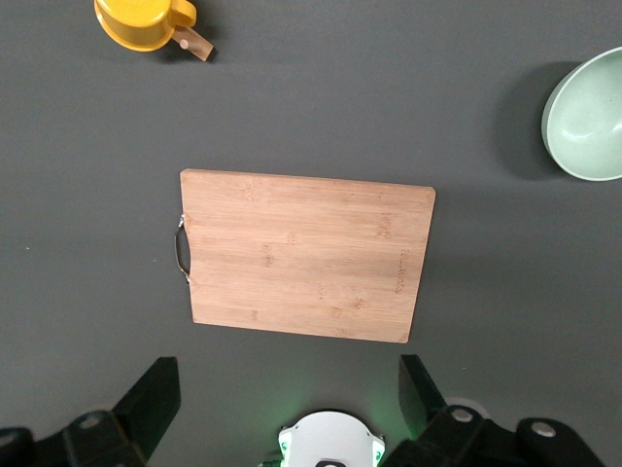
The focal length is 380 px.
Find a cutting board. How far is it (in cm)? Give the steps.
Location: (318, 257)
Opposite edges: (189, 244), (422, 265)
Span in the image = √((422 - 189)² + (265 - 244)²) = 234 px
Real span ≈ 32.5 cm
Distance from the camera = focal length × real span / span in the image = 380 × 32.5 / 234 = 52.8 cm
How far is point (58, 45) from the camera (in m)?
0.453
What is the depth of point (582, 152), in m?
0.433
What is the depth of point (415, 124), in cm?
45.6
